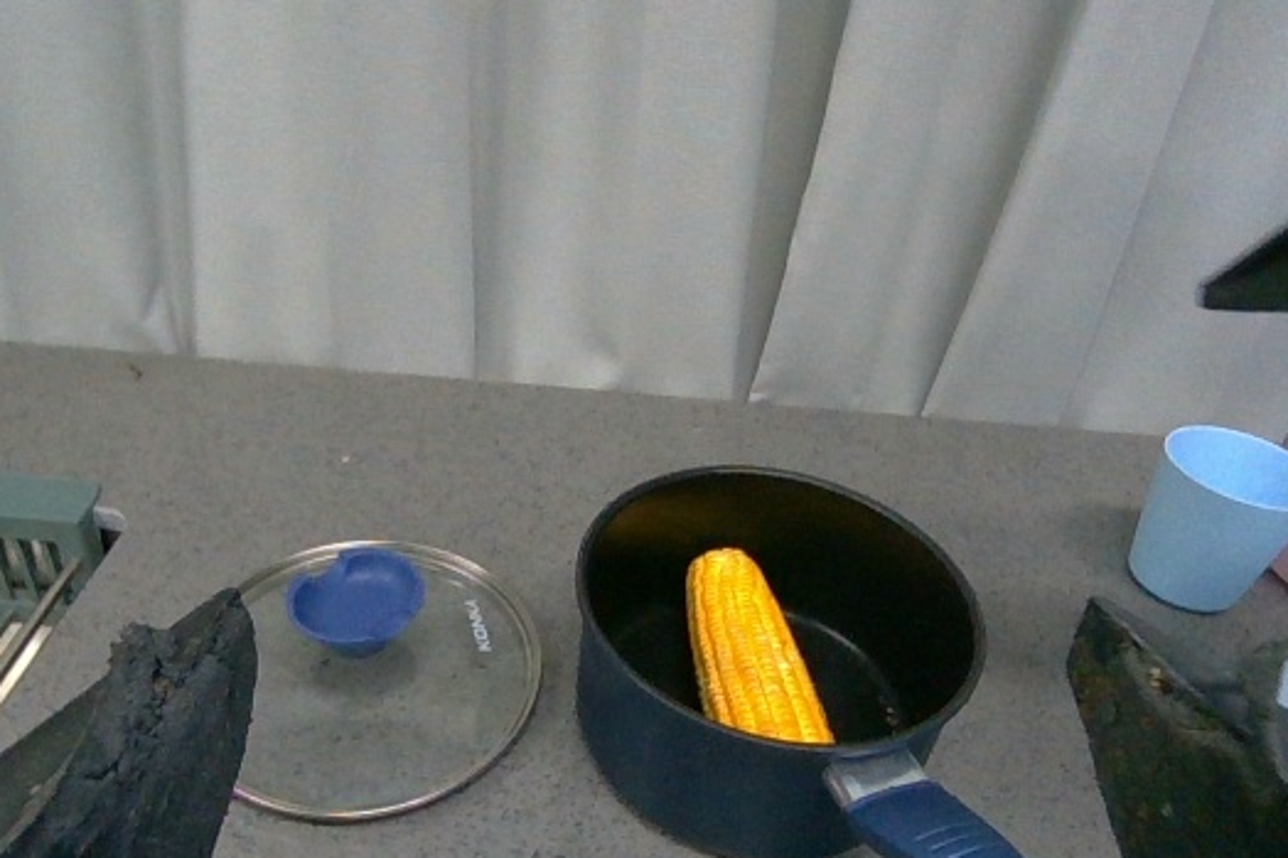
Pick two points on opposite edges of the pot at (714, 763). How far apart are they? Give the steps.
Real size ≈ 13.5 cm
Edges: (827, 856), (964, 578)
Apparent size = √((964 − 827)² + (856 − 578)²) = 310 px
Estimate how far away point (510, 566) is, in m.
0.55
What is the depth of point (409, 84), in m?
0.60
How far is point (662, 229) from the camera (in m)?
0.64
